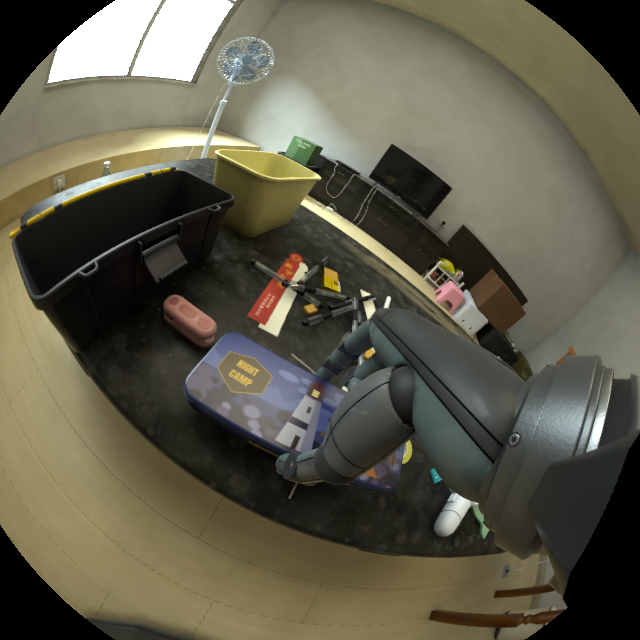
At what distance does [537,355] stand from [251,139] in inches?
189.99

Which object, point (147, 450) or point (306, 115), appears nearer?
point (147, 450)

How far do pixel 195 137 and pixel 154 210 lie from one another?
2377 mm

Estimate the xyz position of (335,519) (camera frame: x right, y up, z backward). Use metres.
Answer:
(0.017, -0.217, -0.183)

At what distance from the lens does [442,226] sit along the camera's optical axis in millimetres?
2084

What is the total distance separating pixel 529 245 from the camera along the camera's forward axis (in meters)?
1.73

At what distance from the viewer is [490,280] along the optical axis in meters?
1.79

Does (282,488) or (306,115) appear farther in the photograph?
(306,115)

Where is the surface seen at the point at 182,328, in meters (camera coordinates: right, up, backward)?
(-0.161, -0.010, -0.235)

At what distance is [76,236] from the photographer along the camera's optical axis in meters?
0.15

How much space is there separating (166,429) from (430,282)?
2527 millimetres

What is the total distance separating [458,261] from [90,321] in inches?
108.49

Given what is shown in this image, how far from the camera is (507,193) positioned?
1.57 m

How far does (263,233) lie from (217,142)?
2260 mm

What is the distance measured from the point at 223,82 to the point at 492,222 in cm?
369.1

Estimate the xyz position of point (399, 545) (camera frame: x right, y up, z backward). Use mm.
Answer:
(102, -288, -178)

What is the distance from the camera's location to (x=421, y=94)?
1.32 m

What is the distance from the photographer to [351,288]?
479mm

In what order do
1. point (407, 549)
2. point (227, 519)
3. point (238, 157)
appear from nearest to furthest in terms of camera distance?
point (407, 549), point (238, 157), point (227, 519)

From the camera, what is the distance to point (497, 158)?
1408 millimetres

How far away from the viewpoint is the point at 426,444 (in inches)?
2.43

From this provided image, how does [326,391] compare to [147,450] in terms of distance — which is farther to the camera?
[147,450]

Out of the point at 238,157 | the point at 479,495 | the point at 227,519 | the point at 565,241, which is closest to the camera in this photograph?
the point at 479,495
